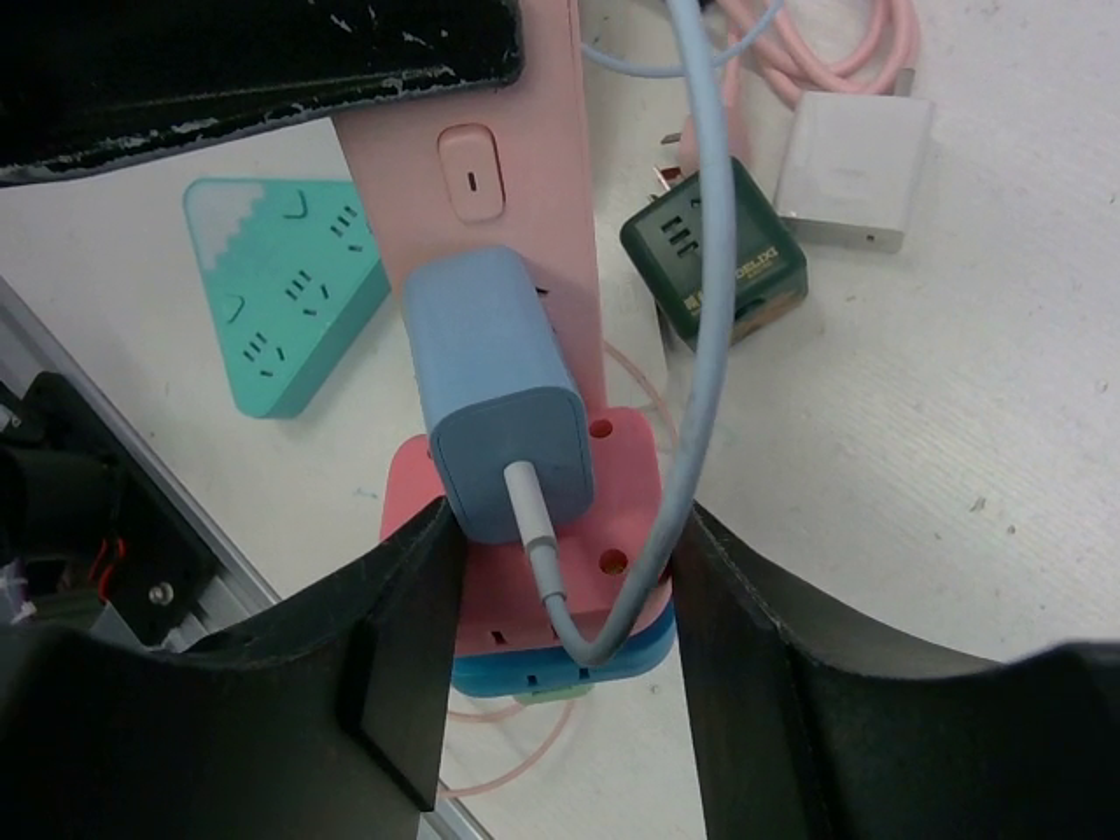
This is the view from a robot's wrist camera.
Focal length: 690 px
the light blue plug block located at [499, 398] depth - 111 millimeters
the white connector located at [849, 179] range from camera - 279 millimeters
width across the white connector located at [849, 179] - 53 millimeters
